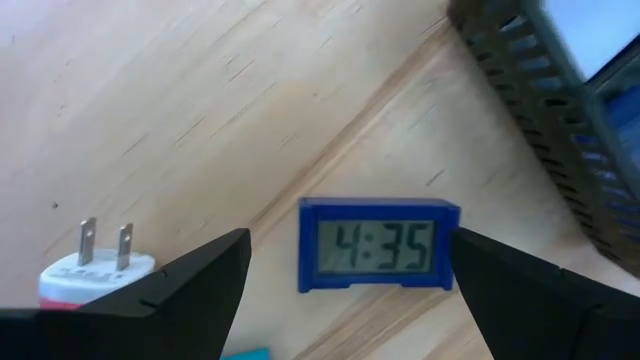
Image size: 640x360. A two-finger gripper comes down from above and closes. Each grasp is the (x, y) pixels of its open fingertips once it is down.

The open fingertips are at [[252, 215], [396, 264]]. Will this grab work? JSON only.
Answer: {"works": false, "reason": "finger_hits_object"}

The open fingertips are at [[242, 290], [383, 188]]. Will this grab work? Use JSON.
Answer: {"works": false, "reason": "slips"}

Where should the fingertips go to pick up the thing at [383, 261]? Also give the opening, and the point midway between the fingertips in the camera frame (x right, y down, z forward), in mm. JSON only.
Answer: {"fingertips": [[370, 299], [375, 171]], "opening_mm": 54, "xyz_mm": [21, 22, 134]}

